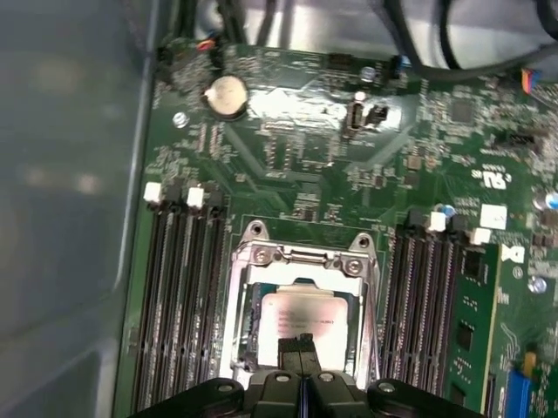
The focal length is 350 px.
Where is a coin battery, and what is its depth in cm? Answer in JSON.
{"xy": [228, 93], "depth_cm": 17.5}
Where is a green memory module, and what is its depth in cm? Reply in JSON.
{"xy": [470, 322], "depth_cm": 15.9}
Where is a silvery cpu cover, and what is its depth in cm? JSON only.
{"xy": [301, 259], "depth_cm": 17.4}
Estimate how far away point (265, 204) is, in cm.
18.0
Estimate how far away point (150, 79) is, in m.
0.178
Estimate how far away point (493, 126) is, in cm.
18.0
